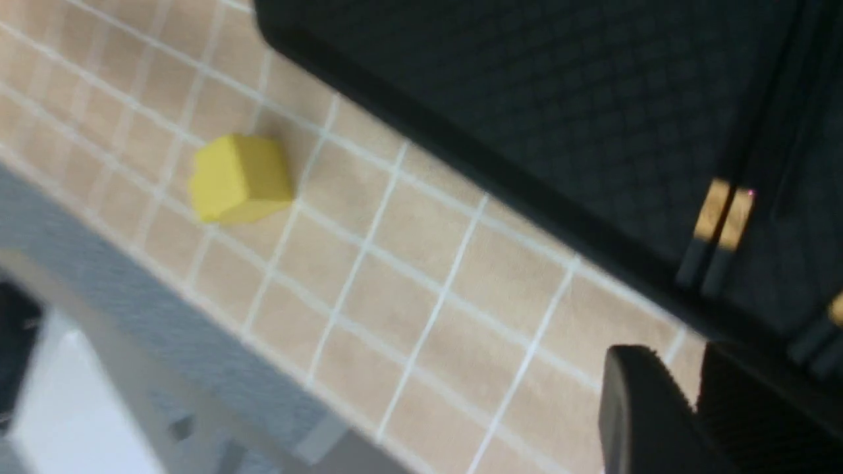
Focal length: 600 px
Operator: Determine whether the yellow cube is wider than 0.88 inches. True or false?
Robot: true
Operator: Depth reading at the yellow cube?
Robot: 11.7 inches
